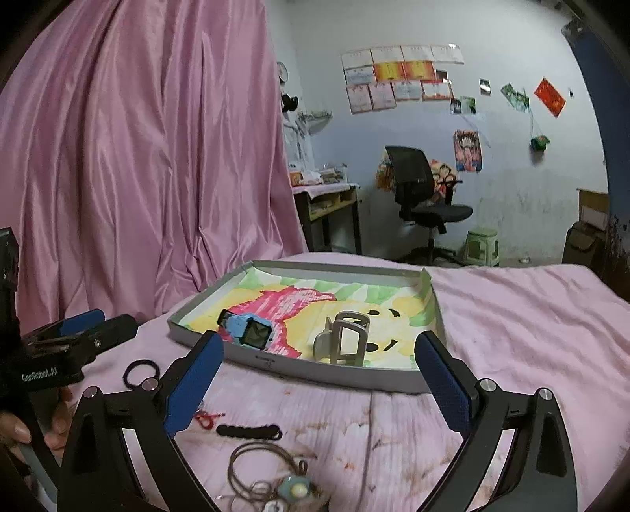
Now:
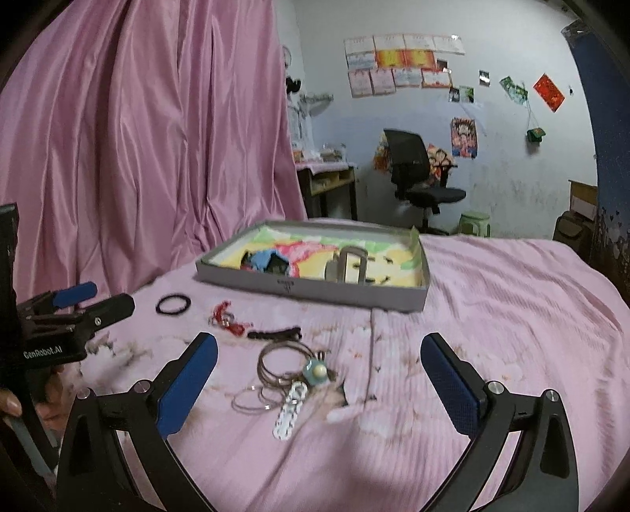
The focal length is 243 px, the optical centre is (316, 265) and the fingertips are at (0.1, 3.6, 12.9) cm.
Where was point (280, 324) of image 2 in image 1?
[256, 416]
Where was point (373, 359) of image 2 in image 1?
[368, 475]
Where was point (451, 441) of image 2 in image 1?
out of view
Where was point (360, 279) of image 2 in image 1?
[358, 355]
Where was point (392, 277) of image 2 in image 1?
[399, 340]
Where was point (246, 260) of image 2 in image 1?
[222, 323]
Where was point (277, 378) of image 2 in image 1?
[250, 490]
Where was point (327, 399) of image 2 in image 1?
out of view
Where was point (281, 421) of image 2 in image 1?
out of view
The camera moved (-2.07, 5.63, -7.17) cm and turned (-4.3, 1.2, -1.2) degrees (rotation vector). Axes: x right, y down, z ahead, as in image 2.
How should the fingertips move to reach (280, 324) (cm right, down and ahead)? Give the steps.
Same point in image 1: (256, 416)
Lens distortion: too large to triangulate
Depth ≈ 27.0 cm
Right of the camera ≈ -4.1 cm
Down from the camera ≈ 6.7 cm
Offset = (right, down, depth) - fingertips = (-4.1, 6.7, 27.0) - (0.1, 3.6, 12.9) = (-4.2, 3.1, 14.1) cm
Would the fingertips close on that exact spot? no
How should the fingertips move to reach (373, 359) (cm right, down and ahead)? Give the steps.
Same point in image 1: (368, 475)
Lens distortion: too large to triangulate
Depth ≈ 20.7 cm
Right of the camera ≈ 5.3 cm
Down from the camera ≈ 8.7 cm
Offset = (right, down, depth) - fingertips = (5.3, 8.7, 20.7) - (0.1, 3.6, 12.9) = (5.2, 5.1, 7.8) cm
Would the fingertips close on that exact spot? no
